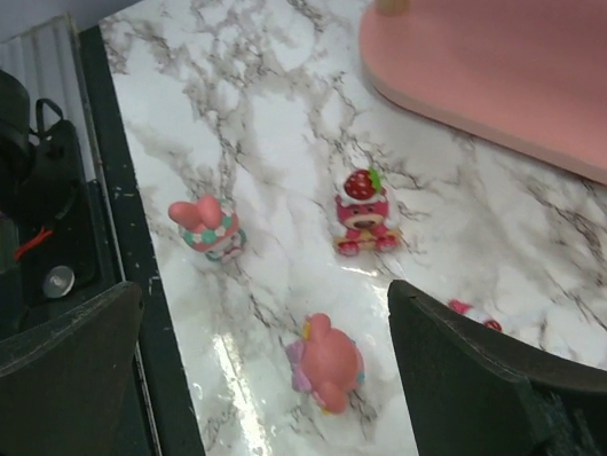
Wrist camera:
> I'd like the distance from the camera to the small pink toy at (326,362). No need to be exact.
26 cm.
> Determine the distance from the strawberry cake toy at (364,211) to the small pink toy at (326,362). No need to be exact.
10 cm.
> Before I do anything, I need to know how wide the small pink toy at (326,362) is. No need to be exact.
4 cm.
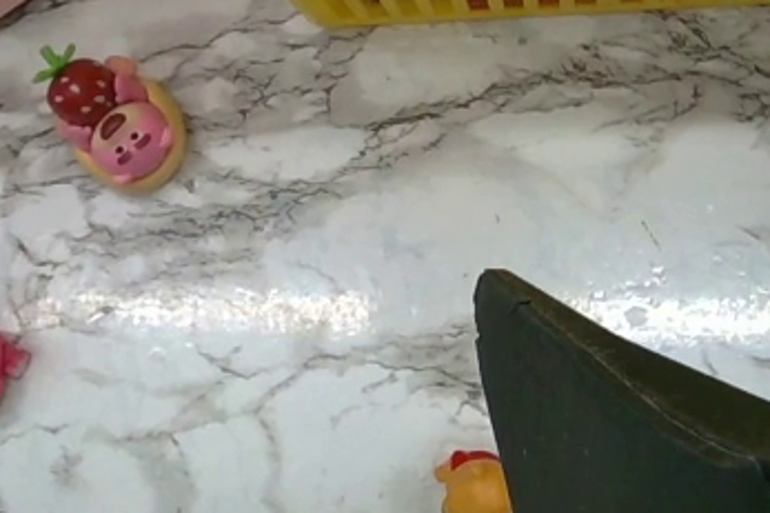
> I'd like the distance from the camera to the strawberry cake toy at (120,118). No need to be exact.
39 cm.
> Before I do anything, I need to know how wide the strawberry cake toy at (120,118) is. No need to be exact.
5 cm.
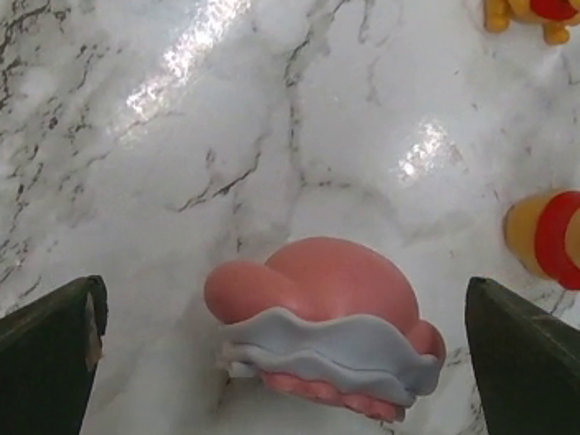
> I'd like the distance from the camera to the small pink toy at (323,322). No need to be exact.
13 cm.
